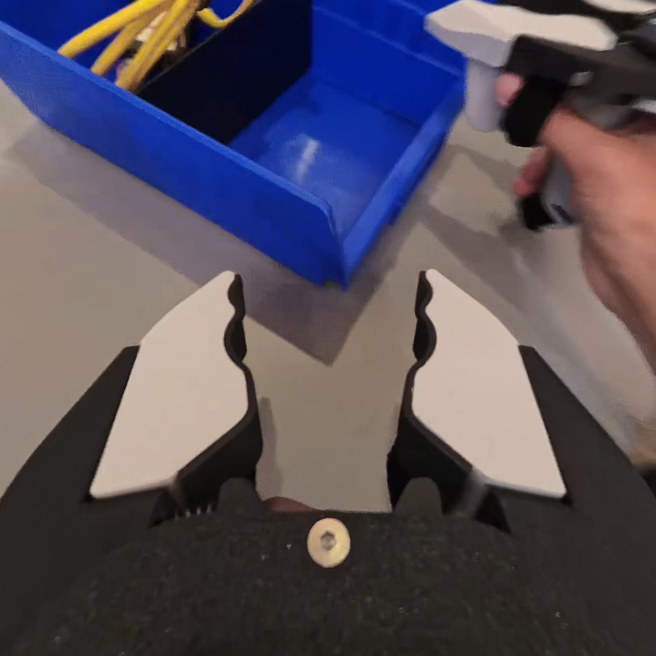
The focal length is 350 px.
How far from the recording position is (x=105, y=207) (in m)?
0.246

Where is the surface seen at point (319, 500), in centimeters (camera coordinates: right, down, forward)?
(-0.4, 9.1, 19.7)

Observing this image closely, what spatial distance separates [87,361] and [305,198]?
16.6 centimetres

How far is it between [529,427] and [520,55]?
18.2 centimetres

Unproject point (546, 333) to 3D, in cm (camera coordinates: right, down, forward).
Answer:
(15.1, 0.2, 23.9)

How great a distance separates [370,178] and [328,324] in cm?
13.0

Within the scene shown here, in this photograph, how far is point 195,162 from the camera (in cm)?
16.8

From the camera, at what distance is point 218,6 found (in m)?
0.297

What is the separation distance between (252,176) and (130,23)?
0.128 m

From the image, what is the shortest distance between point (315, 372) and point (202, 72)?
0.201 m

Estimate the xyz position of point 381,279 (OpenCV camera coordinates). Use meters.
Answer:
(0.038, -0.036, 0.244)

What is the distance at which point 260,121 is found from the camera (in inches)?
11.09

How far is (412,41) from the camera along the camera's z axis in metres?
0.247

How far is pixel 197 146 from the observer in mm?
152

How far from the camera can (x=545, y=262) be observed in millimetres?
259

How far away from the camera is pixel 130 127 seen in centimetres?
17.6

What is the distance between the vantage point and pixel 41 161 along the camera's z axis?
0.254 meters

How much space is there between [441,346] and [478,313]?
0.020m
